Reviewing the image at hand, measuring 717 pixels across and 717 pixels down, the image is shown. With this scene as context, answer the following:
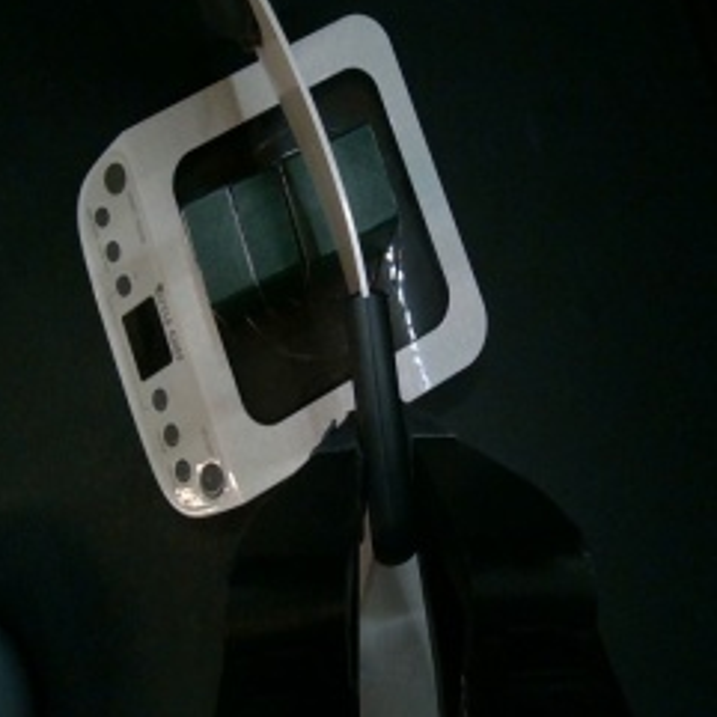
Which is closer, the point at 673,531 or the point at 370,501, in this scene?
the point at 370,501

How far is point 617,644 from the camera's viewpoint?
223 millimetres

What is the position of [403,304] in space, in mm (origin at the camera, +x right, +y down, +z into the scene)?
(22, -20, 232)

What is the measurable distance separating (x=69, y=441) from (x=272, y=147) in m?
0.147

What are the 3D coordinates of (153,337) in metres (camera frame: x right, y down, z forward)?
(-0.098, -0.007, 0.222)

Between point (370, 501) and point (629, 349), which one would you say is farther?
point (629, 349)

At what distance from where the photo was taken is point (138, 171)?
0.747 ft

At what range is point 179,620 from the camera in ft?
0.720

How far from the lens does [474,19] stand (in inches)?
10.32

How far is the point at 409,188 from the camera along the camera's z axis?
0.240m

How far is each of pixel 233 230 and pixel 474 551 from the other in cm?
15.0

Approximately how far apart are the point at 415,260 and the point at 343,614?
0.180 metres

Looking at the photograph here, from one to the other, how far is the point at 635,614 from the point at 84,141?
13.05 inches

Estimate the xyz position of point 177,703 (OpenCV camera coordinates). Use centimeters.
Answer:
(-8.5, 12.1, 21.5)

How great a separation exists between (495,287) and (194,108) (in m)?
0.167

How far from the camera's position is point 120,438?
0.227 metres

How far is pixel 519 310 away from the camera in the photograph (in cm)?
24.3

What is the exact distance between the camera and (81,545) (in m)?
0.220

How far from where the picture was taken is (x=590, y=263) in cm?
24.8

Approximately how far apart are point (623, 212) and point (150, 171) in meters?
0.246
